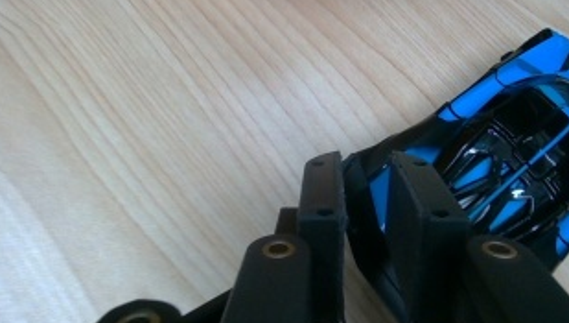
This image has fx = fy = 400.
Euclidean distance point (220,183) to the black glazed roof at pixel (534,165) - 10.0 cm
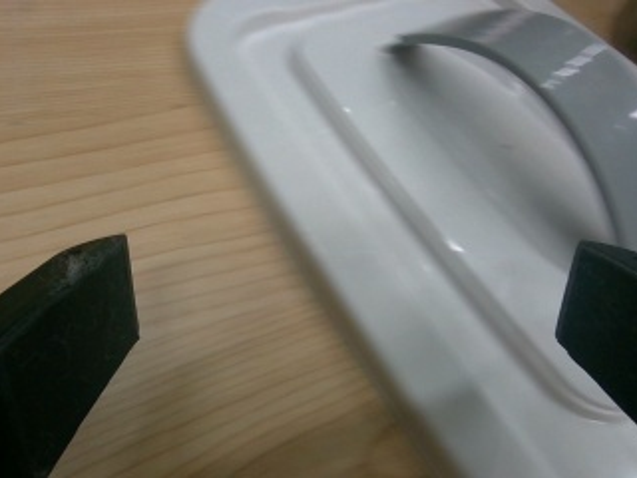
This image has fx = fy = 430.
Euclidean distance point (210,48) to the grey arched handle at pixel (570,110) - 13.6 cm
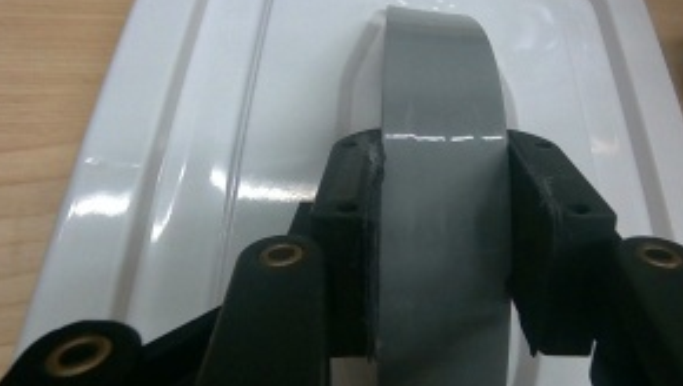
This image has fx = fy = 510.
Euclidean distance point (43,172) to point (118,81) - 3.4 cm
